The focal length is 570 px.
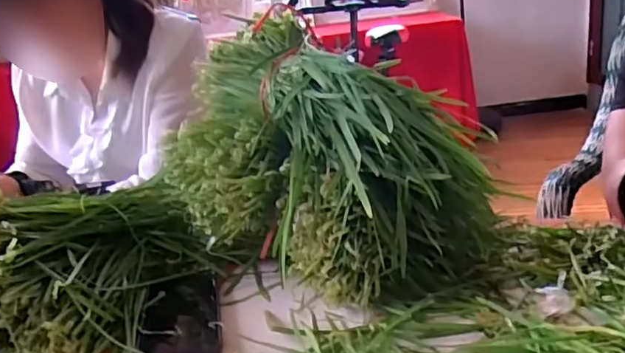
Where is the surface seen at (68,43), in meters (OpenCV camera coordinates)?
(-0.427, -0.233, 0.997)

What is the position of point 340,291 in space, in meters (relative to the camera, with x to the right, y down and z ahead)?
(0.028, 0.114, 0.560)

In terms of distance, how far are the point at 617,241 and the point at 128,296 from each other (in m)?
0.536

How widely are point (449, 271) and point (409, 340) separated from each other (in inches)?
4.80

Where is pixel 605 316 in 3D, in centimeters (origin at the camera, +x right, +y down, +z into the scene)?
(26.2, 12.5, 50.4)

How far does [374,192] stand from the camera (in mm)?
548

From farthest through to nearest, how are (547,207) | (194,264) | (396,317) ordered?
1. (547,207)
2. (194,264)
3. (396,317)

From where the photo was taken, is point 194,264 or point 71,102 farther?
point 71,102

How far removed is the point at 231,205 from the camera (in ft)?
1.999

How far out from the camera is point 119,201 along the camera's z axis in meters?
0.705

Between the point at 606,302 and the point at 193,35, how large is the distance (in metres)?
0.785

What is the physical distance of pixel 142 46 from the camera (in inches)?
39.77

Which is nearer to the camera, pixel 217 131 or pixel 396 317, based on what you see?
pixel 396 317

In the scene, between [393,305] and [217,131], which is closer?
[393,305]

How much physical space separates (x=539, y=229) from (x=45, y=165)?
3.219 ft

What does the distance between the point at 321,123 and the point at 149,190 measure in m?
0.275

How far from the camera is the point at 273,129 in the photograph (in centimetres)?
62.1

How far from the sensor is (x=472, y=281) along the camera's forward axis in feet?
1.964

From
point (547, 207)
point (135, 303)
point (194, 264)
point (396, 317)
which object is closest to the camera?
point (396, 317)

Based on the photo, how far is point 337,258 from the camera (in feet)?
1.809

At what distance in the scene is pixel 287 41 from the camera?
662mm

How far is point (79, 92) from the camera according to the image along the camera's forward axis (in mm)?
1035

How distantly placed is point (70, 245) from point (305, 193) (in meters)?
0.268
